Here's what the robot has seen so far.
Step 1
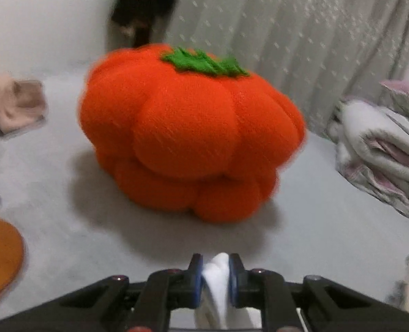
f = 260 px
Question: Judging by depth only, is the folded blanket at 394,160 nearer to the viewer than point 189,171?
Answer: nope

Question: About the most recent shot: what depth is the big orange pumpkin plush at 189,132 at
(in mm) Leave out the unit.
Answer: 268

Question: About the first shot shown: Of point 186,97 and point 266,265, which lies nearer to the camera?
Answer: point 186,97

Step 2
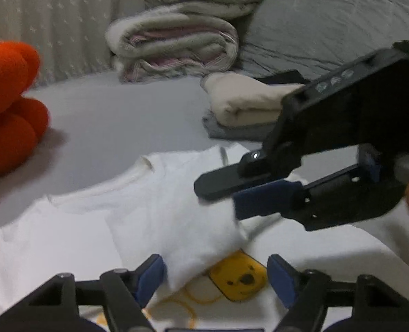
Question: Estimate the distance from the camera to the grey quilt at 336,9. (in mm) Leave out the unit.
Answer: 658

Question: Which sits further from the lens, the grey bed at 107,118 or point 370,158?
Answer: grey bed at 107,118

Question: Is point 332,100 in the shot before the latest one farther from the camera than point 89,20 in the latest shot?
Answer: yep

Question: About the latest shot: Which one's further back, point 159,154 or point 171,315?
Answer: point 159,154

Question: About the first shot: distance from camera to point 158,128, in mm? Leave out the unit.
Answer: 267

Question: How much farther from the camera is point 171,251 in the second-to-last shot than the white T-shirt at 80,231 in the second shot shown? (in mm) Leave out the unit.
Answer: 127

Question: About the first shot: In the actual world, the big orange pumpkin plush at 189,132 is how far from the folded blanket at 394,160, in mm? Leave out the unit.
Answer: 798

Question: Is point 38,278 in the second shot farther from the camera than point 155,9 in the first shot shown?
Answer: nope

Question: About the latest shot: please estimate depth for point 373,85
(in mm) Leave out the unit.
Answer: 88

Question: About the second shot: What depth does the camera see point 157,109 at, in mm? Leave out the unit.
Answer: 555

